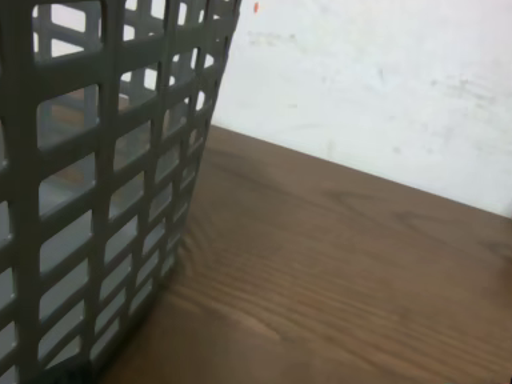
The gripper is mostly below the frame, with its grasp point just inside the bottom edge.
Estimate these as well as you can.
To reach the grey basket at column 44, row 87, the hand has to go left.
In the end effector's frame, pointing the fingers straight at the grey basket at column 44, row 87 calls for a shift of 2.5 in left and 2.2 in up.
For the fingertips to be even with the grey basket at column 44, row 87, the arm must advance 1.6 in.
